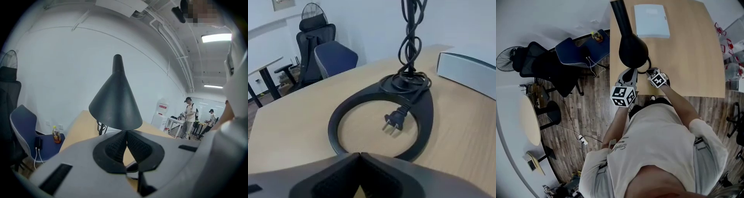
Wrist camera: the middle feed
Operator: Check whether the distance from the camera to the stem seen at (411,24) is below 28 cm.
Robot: Yes.
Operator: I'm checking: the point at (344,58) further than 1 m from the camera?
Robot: No.
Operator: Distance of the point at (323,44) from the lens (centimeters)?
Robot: 70.9 cm.
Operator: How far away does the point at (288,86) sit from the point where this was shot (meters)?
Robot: 1.804 m.
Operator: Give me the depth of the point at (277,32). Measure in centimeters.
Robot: 161.8 cm.
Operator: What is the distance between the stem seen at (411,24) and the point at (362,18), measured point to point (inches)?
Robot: 50.9 in.
